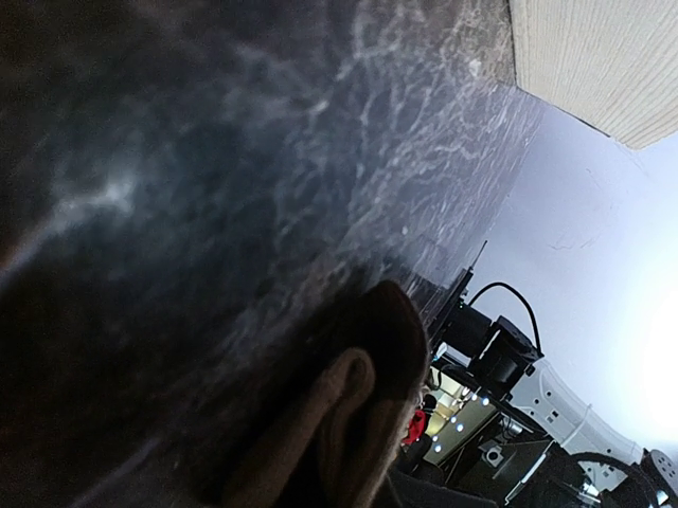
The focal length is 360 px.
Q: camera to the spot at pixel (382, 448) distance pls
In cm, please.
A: 6 centimeters
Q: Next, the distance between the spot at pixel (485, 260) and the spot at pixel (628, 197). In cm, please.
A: 29 centimeters
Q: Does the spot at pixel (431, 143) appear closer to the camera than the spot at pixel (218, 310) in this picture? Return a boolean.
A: false
